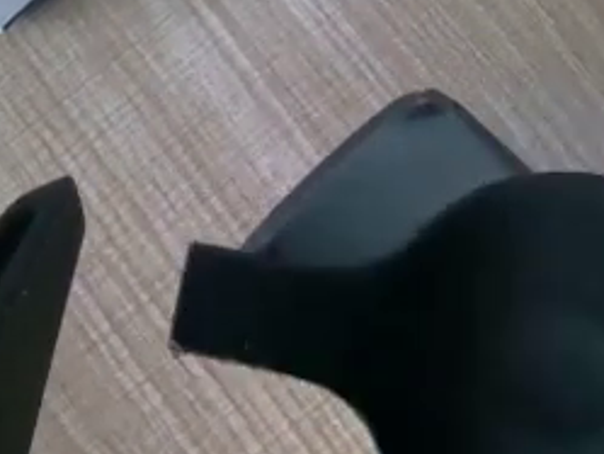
Give me the range from the camera to the point at (144, 338).
A. 40 centimeters
B. 19 centimeters
Answer: B
distance from camera to the point at (93, 156)?
A. 4 centimeters
B. 20 centimeters
C. 9 centimeters
D. 43 centimeters
Answer: B
What distance is the point at (173, 401) from the camera at?
A. 90 centimeters
B. 54 centimeters
C. 19 centimeters
D. 32 centimeters
Answer: C
From the camera, how far is the point at (534, 52)?
A. 20 centimeters
B. 9 centimeters
C. 41 centimeters
Answer: A
Guess how far the point at (107, 212) is from the lens.
A. 134 centimeters
B. 37 centimeters
C. 20 centimeters
D. 71 centimeters
Answer: C
Is the point at (399, 78) nearer than 49 centimeters to the camera or not?
A. Yes
B. No
Answer: A
